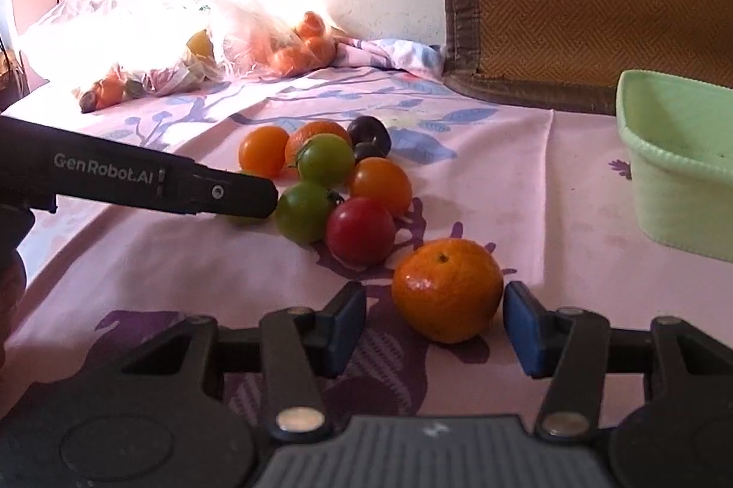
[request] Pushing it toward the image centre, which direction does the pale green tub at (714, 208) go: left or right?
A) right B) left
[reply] B
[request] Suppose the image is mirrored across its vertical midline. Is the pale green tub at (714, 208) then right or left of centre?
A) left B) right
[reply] A
